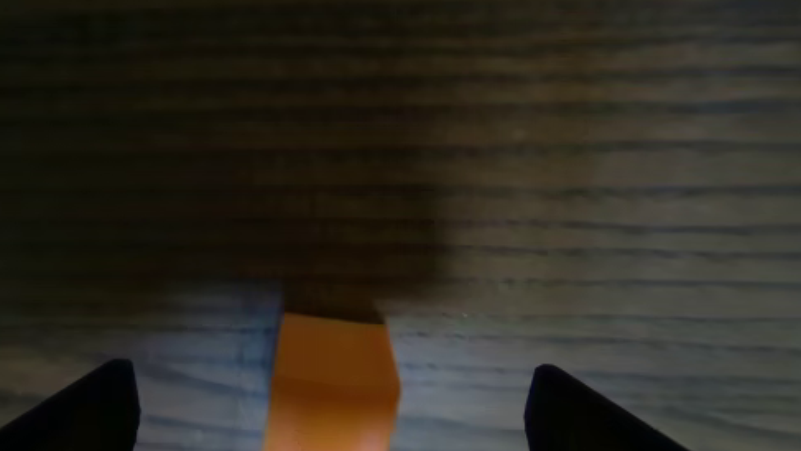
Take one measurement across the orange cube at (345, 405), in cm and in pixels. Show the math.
Real size ≈ 2.5 cm
Edges: (269, 395), (395, 412)
Size in pixels = √((395 − 269)² + (412 − 395)²) = 127 px
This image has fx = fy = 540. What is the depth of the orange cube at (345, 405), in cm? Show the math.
Distance from the camera = focal length × real size / size in pixels = 540 × 2.5 / 127 = 10.6 cm
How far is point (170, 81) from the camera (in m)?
0.115
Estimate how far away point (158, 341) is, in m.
0.132
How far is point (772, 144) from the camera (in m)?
0.123
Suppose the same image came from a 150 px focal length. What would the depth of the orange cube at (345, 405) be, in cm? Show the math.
Distance from the camera = focal length × real size / size in pixels = 150 × 2.5 / 127 = 3.0 cm
